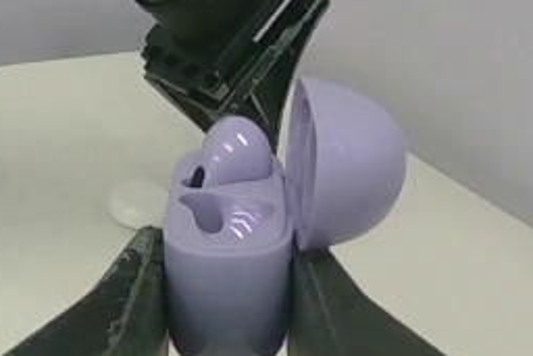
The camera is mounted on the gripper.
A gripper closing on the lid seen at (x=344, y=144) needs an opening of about 1.9 cm.
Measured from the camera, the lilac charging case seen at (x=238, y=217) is 12.8 cm away.
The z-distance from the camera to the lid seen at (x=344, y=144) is 12.1 cm.
